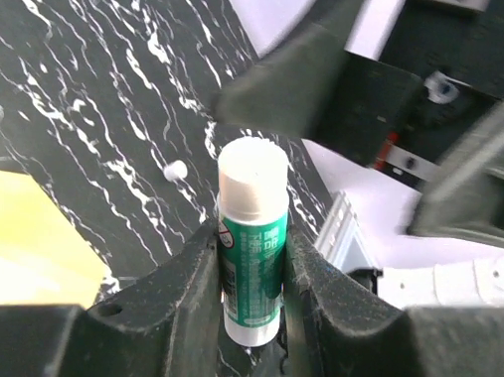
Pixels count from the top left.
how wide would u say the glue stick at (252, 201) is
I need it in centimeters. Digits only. 1.8
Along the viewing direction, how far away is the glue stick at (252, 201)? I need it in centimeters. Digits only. 10.5
